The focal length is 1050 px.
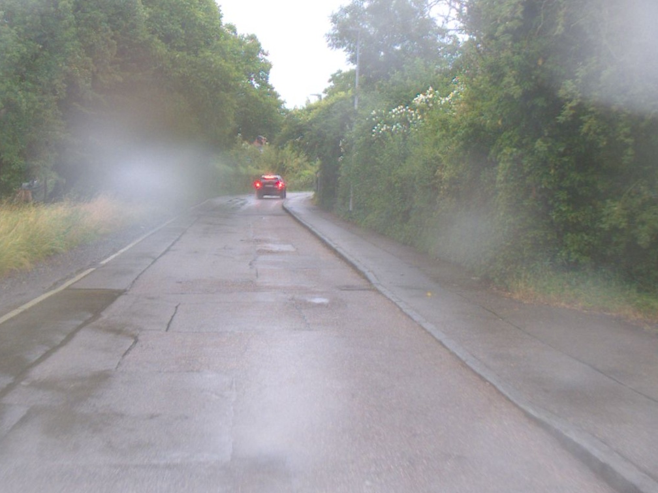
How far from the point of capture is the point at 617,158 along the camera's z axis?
1459cm

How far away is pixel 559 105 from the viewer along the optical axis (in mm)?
14791

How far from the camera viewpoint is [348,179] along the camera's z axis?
37069 millimetres

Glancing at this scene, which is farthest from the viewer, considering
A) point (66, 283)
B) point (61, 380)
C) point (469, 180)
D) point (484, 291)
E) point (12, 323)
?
point (469, 180)

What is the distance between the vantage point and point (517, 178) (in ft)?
49.5

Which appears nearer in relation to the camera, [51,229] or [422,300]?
[422,300]

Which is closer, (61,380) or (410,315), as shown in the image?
(61,380)

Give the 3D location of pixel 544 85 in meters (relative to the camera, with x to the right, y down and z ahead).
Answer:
(2.89, -2.06, 14.25)

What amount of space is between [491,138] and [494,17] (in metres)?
2.99

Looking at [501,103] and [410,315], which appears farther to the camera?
[501,103]

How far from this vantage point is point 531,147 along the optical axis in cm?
1491

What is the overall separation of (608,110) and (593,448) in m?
8.07

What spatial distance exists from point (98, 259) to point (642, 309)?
440 inches

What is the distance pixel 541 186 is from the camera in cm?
1485

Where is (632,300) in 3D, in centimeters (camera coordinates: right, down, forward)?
(378, 64, 1343)

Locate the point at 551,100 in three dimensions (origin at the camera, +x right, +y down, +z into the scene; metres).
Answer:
(2.96, -1.86, 14.13)

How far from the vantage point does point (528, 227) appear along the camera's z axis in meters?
15.2

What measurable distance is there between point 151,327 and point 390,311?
295 centimetres

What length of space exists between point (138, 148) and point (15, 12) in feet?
40.2

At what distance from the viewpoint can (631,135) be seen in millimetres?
14844

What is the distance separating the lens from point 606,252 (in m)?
15.2

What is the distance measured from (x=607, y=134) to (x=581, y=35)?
1.38m

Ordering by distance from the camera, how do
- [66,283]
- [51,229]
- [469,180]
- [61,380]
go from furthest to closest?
1. [51,229]
2. [469,180]
3. [66,283]
4. [61,380]
